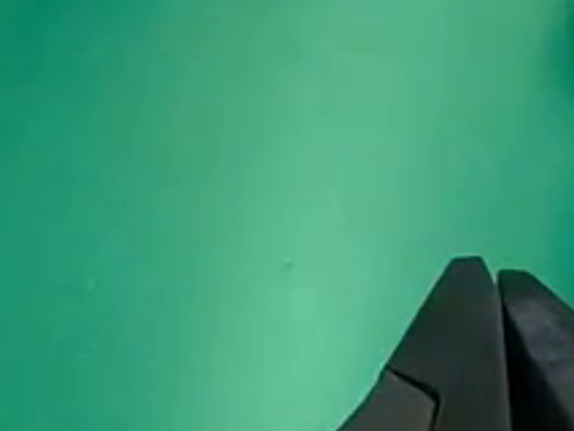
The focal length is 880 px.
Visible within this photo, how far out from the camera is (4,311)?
17.01 inches

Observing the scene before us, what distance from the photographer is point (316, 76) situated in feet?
1.59

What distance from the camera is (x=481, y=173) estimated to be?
498 mm

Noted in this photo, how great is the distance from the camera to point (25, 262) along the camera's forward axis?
438 millimetres

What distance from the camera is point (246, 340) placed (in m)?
0.45

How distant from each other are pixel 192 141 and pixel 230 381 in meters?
0.12

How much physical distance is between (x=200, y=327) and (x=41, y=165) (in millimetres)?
111

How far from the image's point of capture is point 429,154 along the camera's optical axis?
1.616 ft

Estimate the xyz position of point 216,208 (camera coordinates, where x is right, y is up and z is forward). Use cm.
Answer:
(-3.4, 0.4, 46.2)

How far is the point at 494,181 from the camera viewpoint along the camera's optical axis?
499mm

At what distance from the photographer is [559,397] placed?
0.07 meters

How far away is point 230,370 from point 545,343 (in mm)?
376

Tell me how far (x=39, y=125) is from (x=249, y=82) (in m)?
0.11

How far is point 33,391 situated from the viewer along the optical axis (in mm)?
429

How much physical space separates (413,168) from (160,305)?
6.13 inches

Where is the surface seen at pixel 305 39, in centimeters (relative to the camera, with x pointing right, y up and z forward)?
(1.2, 9.9, 48.9)

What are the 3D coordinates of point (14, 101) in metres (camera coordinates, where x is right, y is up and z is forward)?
(-0.132, 0.057, 0.450)
